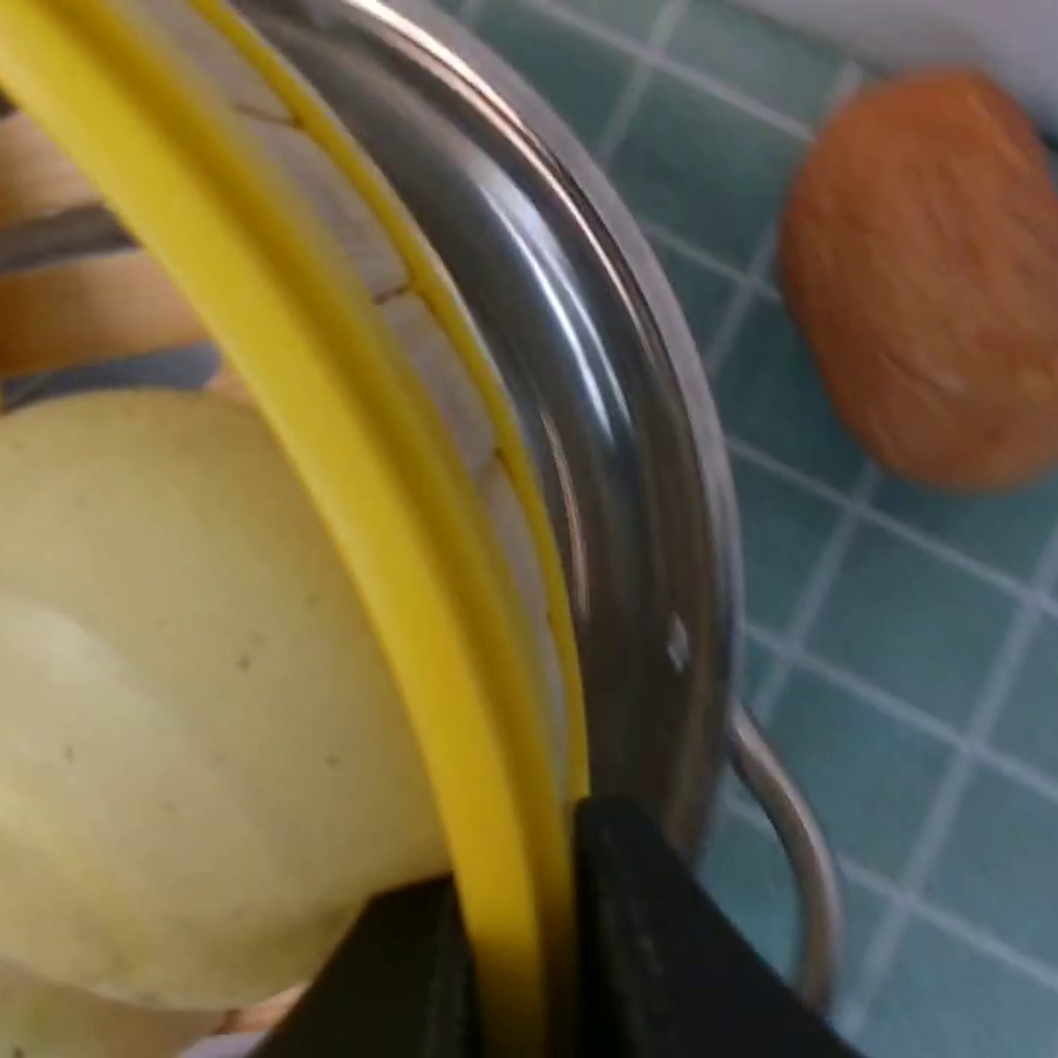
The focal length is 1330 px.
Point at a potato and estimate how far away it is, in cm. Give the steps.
Position in the image: (932, 252)
Opposite edges: (858, 98), (1028, 479)
Apparent size = √((1028 - 858)² + (479 - 98)²) = 417 px
Real size ≈ 9.1 cm
Distance from the camera = focal length · real size / apparent size = 1330 · 9.1 / 417 = 29.0 cm
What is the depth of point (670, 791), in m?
0.250
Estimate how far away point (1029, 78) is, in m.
0.324
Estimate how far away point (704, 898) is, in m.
0.095
